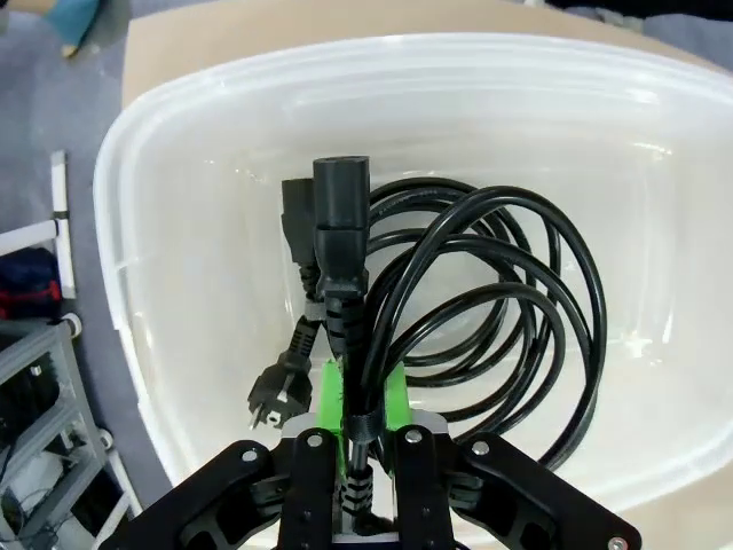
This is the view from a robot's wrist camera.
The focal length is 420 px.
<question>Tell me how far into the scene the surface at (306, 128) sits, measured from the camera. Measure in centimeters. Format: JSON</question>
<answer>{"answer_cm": 19.9}</answer>
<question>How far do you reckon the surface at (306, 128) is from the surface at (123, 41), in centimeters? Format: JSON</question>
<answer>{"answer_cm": 126.4}</answer>
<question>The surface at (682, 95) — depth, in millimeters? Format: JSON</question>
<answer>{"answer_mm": 132}</answer>
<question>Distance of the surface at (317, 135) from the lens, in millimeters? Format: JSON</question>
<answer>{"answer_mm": 210}</answer>
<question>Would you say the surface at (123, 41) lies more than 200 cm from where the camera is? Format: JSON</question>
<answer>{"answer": false}</answer>
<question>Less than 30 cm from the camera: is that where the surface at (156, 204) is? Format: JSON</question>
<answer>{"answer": true}</answer>
